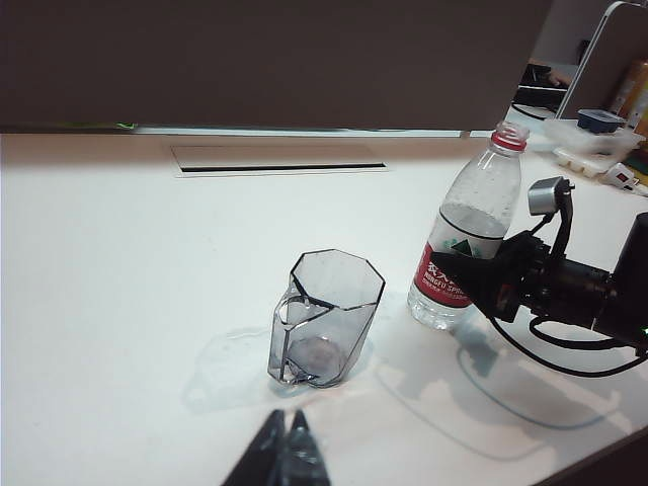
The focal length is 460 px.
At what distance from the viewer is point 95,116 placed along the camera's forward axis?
2.310 ft

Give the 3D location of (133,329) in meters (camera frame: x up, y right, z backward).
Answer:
(-0.078, -0.183, -0.423)

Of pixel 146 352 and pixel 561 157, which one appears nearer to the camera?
pixel 146 352

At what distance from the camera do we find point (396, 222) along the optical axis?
0.692 m

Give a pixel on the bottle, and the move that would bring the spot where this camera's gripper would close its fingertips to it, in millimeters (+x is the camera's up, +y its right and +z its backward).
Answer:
(468,228), offset (53, 137, -337)

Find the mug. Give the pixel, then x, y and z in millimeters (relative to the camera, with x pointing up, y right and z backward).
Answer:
(324, 319), at (-58, -6, -353)

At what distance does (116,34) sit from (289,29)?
10.15 inches

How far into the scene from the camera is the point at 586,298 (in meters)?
0.407

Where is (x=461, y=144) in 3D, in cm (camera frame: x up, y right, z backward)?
(23.0, 29.6, -105.9)

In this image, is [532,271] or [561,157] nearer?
[532,271]

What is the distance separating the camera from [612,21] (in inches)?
41.93

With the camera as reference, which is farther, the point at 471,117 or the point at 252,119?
the point at 471,117

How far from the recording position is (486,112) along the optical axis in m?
1.054

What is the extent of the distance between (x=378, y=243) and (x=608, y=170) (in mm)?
693

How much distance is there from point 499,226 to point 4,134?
0.694 metres

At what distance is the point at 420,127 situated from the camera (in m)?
0.995

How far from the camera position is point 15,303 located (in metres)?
0.421

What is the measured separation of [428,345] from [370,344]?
0.216ft

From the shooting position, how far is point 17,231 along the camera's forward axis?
0.501 m
